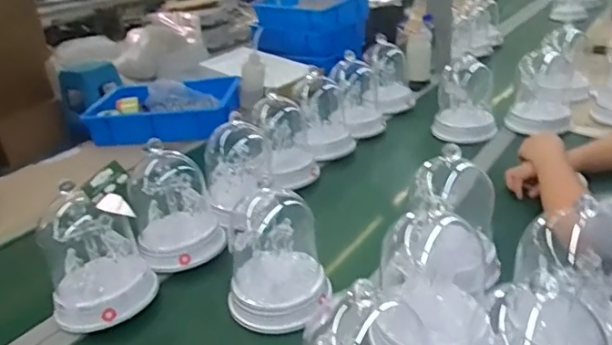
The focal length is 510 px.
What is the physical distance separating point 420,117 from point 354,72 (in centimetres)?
24.7

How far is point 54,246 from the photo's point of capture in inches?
30.26

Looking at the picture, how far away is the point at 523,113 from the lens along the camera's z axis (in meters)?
1.244

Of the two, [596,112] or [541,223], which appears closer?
[541,223]

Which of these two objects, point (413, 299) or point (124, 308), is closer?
point (413, 299)

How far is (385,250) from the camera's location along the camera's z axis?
0.640 m

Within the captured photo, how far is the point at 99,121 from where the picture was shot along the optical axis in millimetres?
1391

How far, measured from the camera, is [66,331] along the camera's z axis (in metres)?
0.745

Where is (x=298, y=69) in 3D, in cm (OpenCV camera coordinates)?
(-2.5, -32.6, 163.7)

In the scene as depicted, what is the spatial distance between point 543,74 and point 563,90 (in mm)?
61

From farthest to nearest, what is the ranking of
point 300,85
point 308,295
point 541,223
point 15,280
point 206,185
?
point 300,85 > point 15,280 > point 206,185 > point 308,295 > point 541,223

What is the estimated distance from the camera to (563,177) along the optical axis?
36.22 inches

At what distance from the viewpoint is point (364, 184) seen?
1295 millimetres

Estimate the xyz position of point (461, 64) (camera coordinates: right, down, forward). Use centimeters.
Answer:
(37.2, -25.9, 123.5)

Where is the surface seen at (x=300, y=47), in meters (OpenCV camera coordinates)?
(-0.018, -0.436, 1.806)

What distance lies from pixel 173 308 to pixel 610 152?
85.5 centimetres

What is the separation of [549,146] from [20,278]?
108.9cm

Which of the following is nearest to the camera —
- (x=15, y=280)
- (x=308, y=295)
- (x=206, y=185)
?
(x=308, y=295)

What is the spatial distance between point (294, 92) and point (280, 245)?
0.528 meters

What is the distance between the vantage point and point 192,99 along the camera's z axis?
1620 mm

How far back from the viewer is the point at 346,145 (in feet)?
4.006

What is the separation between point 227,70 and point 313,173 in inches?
32.31
